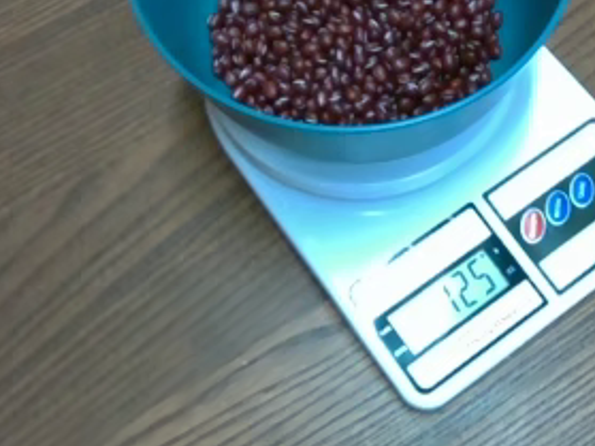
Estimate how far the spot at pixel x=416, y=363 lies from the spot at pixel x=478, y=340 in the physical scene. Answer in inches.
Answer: 1.1 inches
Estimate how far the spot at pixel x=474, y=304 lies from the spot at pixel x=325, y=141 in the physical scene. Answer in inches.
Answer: 3.8 inches
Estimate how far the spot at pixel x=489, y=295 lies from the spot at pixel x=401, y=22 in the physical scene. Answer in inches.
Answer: 4.8 inches
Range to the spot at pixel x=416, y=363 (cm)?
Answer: 28.2 centimeters
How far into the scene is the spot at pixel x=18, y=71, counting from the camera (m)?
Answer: 0.387 meters
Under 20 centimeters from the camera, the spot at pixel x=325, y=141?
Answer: No
